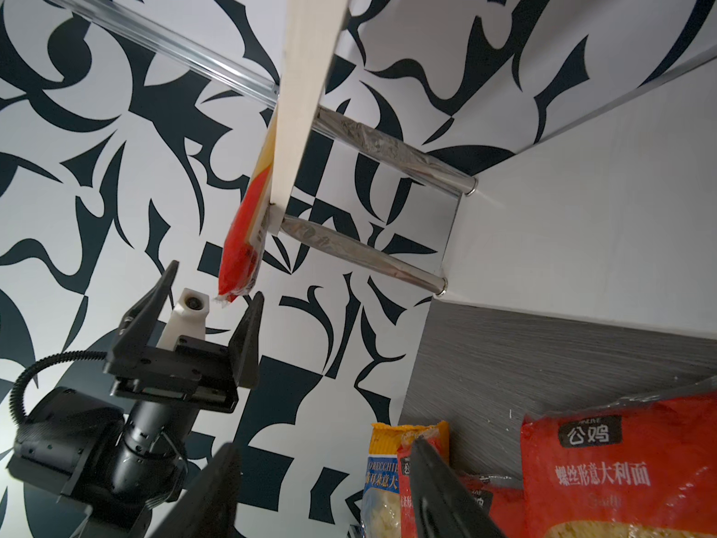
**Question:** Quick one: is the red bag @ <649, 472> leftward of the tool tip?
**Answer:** no

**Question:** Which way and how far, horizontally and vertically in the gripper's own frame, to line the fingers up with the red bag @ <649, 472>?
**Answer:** right by 22.1 centimeters / down by 11.6 centimeters

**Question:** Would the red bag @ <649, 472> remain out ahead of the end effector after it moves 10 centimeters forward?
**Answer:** no

